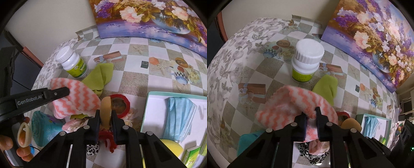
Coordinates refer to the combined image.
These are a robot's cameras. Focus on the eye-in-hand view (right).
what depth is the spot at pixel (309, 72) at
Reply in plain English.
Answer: About 5.9 inches.
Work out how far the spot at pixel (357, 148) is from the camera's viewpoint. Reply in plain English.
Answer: It's roughly 1.6 inches from the lens.
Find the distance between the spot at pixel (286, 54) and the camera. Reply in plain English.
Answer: About 8.8 inches from the camera.
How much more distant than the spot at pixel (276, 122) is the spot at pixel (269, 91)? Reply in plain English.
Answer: About 2.2 inches further away.
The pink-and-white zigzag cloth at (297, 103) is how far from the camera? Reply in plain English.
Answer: Approximately 4.2 inches.
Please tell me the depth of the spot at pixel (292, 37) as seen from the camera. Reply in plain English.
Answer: That's 10.1 inches.
